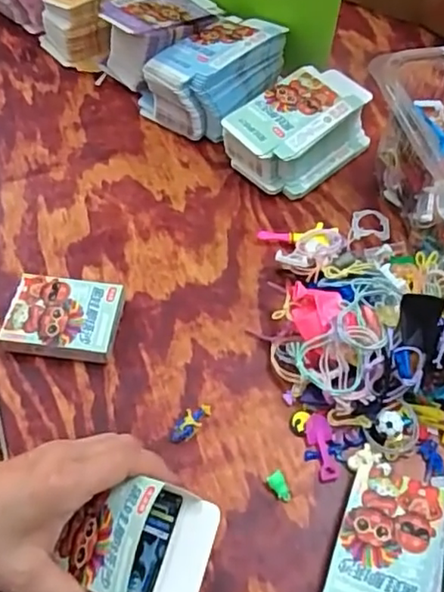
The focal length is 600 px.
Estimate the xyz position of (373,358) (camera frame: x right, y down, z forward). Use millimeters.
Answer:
(121, 48, 488)

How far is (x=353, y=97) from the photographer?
0.612 m

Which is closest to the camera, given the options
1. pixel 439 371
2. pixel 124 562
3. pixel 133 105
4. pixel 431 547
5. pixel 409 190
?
pixel 124 562

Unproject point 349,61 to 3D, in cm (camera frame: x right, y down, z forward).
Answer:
(17.1, -31.6, 76.2)

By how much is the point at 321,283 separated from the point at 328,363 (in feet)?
0.240

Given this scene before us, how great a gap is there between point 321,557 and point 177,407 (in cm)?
15.5

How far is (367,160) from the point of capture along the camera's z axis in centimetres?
67.2

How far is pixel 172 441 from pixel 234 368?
0.260ft

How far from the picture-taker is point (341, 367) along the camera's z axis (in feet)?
1.654

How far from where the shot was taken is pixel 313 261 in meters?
0.556

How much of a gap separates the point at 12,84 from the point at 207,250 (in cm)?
34.1

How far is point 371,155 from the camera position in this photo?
0.677 meters

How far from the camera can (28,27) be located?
0.769 m

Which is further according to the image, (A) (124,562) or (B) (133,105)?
(B) (133,105)

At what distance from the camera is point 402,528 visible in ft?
1.483

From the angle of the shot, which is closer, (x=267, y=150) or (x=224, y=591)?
(x=224, y=591)

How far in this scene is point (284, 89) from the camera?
622 millimetres

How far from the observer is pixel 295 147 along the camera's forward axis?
1.945 ft

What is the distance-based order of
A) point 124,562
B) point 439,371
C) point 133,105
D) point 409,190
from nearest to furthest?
point 124,562, point 439,371, point 409,190, point 133,105

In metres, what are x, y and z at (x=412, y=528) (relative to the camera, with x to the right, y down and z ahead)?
(0.136, 0.162, 0.452)

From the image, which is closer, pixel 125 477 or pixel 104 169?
pixel 125 477

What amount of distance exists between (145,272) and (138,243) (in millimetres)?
37

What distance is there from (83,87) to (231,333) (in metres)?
0.373
